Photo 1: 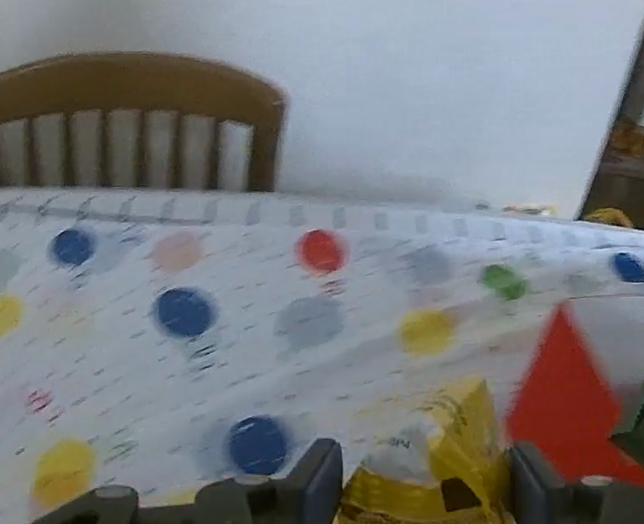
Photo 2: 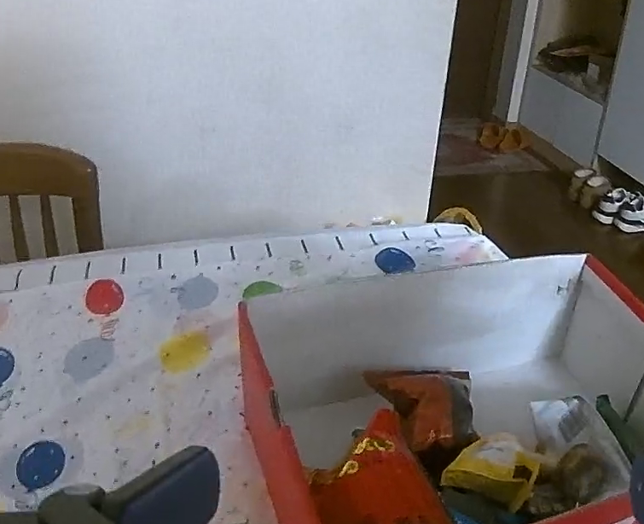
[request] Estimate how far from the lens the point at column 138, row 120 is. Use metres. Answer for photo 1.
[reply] 0.825 meters
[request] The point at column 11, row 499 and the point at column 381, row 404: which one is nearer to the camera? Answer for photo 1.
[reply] the point at column 11, row 499
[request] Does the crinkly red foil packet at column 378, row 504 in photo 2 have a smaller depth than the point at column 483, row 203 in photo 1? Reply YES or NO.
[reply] YES
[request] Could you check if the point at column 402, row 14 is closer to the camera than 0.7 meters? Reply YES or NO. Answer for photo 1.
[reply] NO
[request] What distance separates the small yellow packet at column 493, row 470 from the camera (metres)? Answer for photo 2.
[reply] 0.341 meters
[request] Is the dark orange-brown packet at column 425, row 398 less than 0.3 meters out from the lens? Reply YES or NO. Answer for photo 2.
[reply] NO
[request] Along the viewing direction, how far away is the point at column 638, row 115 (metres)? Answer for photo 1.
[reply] 2.756 meters
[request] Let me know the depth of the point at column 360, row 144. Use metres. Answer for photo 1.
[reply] 1.242 meters
